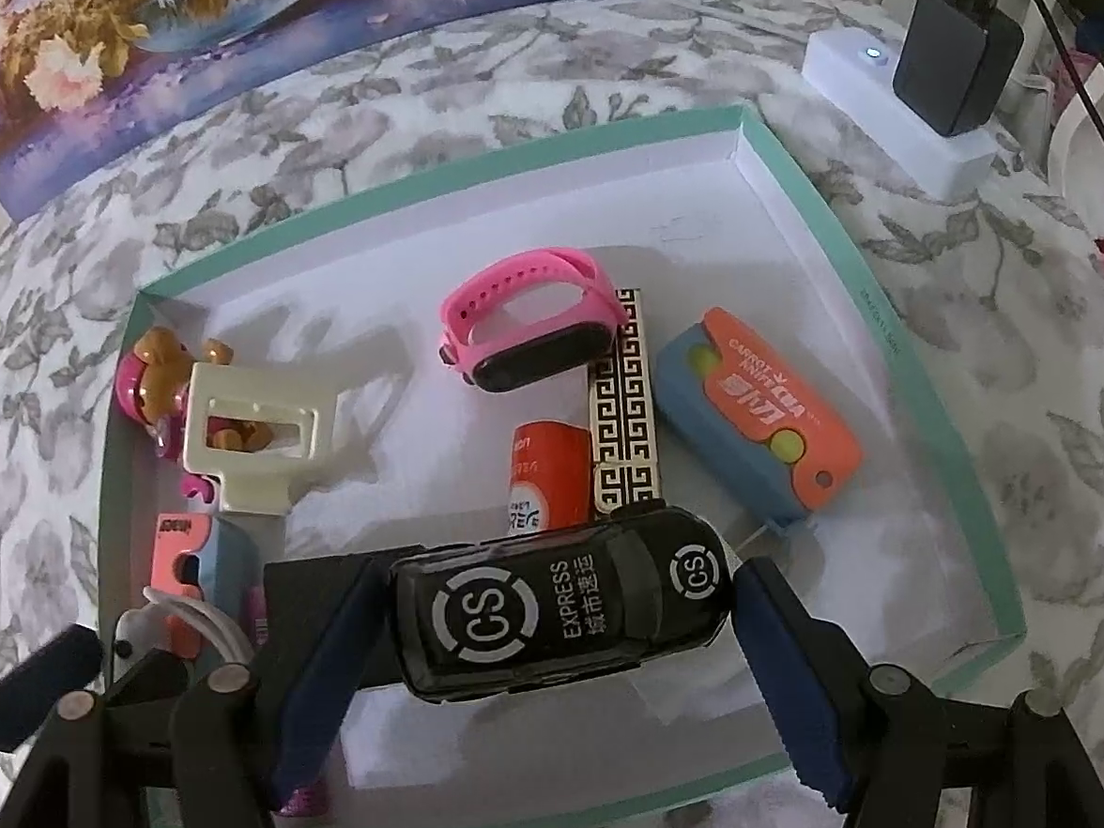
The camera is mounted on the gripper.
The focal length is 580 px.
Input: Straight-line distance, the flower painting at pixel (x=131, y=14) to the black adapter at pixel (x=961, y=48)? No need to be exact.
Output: 50 centimeters
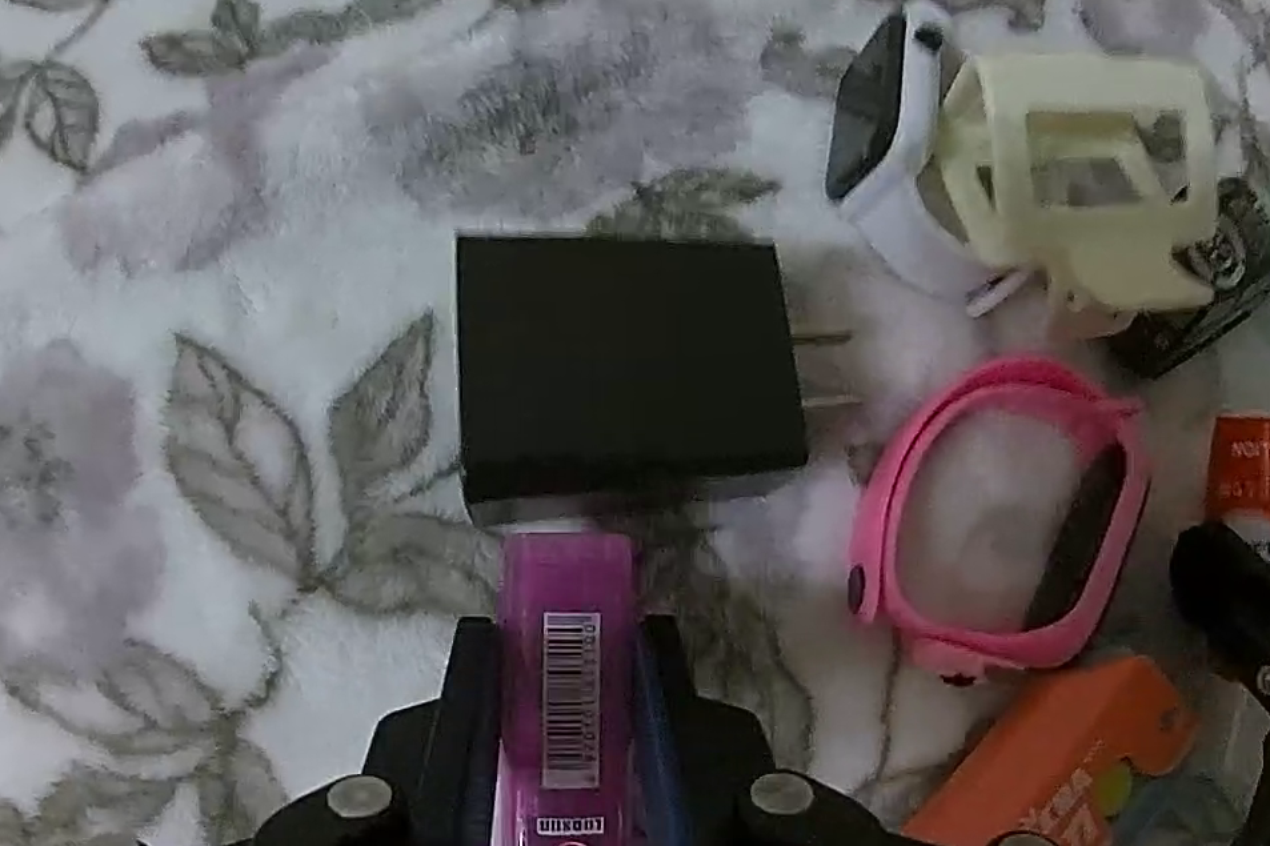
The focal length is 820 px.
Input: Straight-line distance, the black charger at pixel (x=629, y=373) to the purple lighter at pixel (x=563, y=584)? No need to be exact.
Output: 3 centimeters
